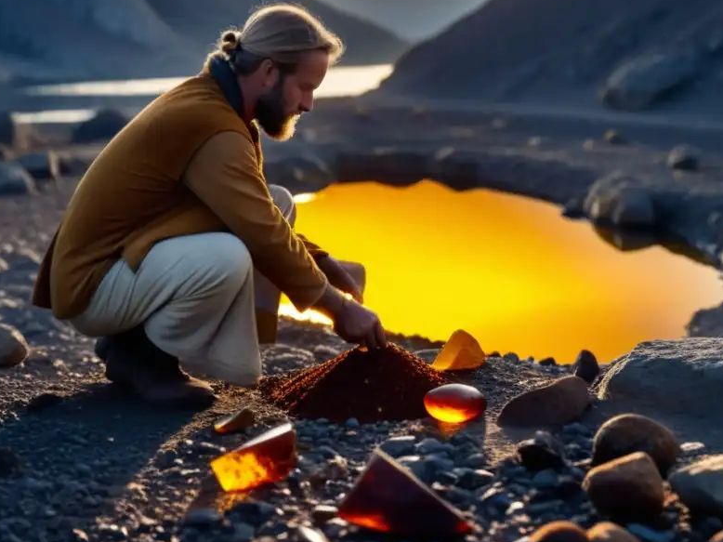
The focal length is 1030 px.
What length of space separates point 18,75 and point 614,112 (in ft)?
91.3

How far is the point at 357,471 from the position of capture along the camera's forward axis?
265 cm

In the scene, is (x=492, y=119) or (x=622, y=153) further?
(x=492, y=119)

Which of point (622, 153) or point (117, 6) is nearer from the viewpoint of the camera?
point (622, 153)

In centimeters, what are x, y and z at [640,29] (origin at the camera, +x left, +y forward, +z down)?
(-695, 2546, -601)

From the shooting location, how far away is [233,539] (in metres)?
2.34

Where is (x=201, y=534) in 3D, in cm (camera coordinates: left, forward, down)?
(37, 237, 60)

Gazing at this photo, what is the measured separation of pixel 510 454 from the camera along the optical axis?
276 cm

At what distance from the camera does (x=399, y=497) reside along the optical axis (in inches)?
90.0

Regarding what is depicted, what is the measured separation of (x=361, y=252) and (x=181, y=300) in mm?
5775

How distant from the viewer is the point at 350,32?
6474cm

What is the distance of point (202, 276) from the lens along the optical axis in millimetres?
2956

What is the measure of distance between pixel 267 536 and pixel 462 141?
13507 millimetres

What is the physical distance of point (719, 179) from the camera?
1086cm

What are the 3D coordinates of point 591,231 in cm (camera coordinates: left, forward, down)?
(-220, 985, -37)

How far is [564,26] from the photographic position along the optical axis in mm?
27315

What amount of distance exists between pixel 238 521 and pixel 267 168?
957 centimetres

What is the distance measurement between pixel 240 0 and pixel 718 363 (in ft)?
212

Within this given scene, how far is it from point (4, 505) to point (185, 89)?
49.3 inches

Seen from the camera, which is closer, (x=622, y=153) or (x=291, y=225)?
(x=291, y=225)

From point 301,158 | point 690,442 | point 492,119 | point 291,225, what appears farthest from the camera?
point 492,119

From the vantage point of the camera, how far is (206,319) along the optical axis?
3.06m

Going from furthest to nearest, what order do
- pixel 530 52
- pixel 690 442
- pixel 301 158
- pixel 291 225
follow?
pixel 530 52, pixel 301 158, pixel 291 225, pixel 690 442
